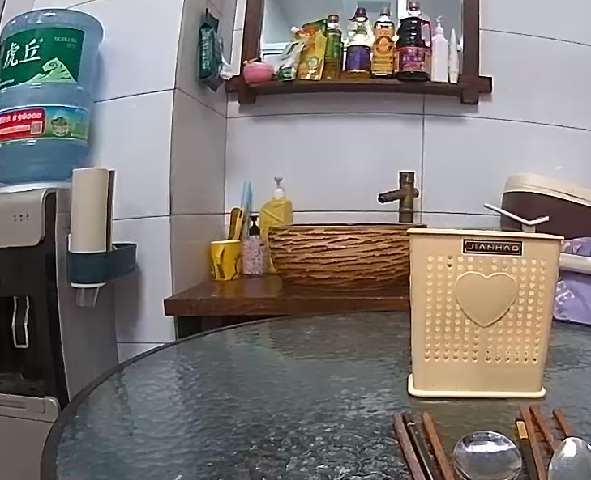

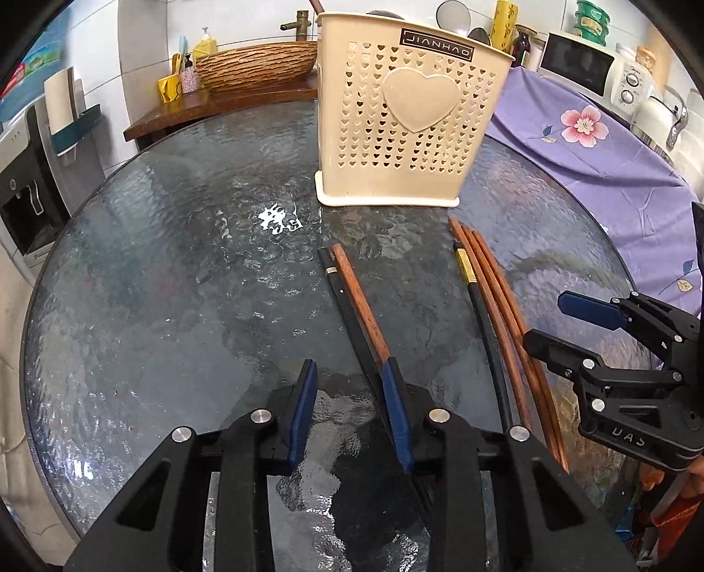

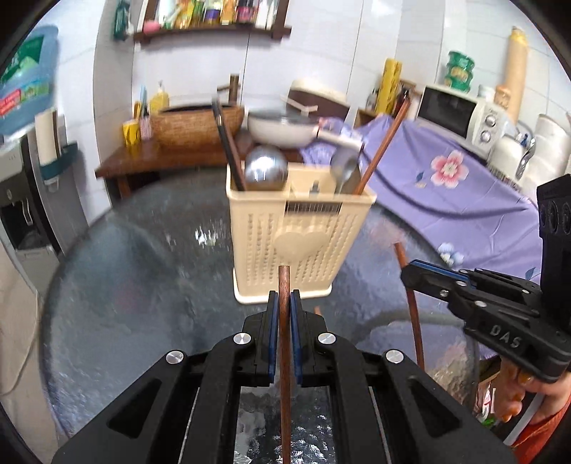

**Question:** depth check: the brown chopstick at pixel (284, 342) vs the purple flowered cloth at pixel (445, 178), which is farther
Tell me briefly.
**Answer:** I'd go with the purple flowered cloth.

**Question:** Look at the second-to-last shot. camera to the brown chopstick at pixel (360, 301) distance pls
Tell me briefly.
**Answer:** Approximately 15 cm.

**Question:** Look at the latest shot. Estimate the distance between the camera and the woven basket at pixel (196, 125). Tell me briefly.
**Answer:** Looks like 61 cm.

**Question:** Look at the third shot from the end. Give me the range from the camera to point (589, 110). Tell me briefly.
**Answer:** I'd say 135 cm.

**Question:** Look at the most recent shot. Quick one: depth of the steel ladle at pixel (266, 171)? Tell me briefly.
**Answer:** Around 22 cm.

